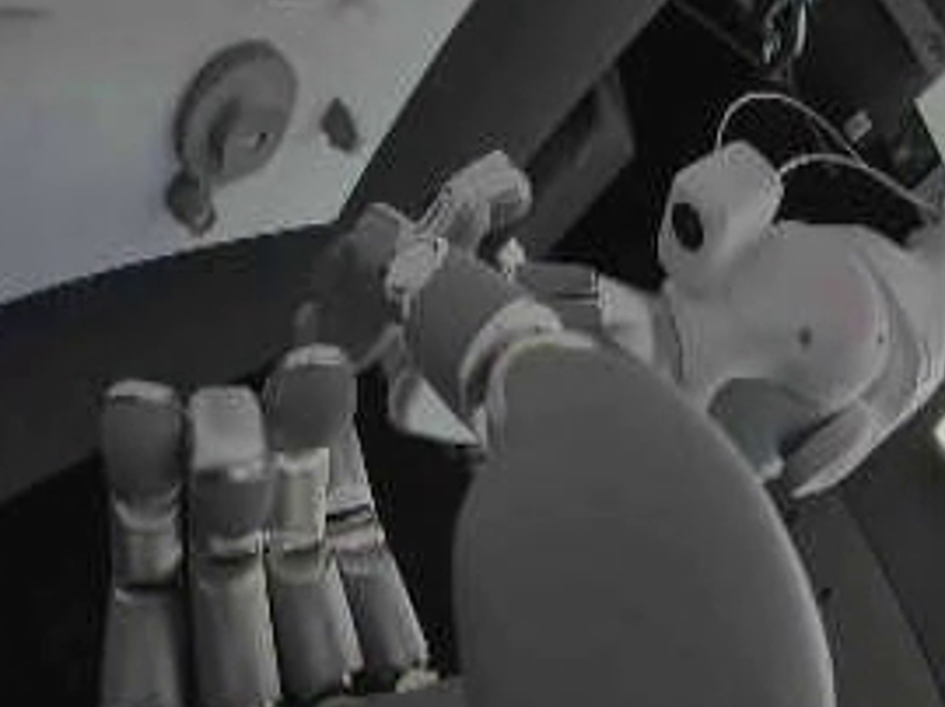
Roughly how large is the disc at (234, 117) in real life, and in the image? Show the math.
Actual span ≈ 5.5 cm
Edge pixels: (203, 179), (269, 48)
Span in the image = sqrt((269 - 203)^2 + (179 - 48)^2) = 147 px
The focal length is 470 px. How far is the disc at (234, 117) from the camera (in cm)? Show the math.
Depth = focal length * actual span / span in the image = 470 * 5.5 / 147 = 17.6 cm
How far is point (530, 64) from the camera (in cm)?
41.9
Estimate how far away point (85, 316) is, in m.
0.211
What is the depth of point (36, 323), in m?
0.182
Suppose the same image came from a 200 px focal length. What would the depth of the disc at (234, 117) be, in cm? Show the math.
Depth = focal length * actual span / span in the image = 200 * 5.5 / 147 = 7.5 cm
